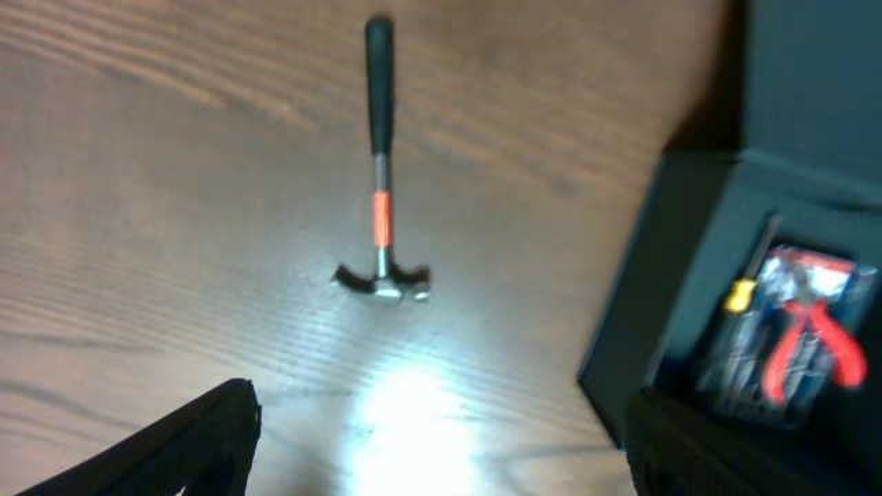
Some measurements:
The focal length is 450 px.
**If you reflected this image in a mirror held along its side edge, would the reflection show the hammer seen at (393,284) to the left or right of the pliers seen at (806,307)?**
right

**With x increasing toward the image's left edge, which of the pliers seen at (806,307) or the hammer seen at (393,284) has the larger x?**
the hammer

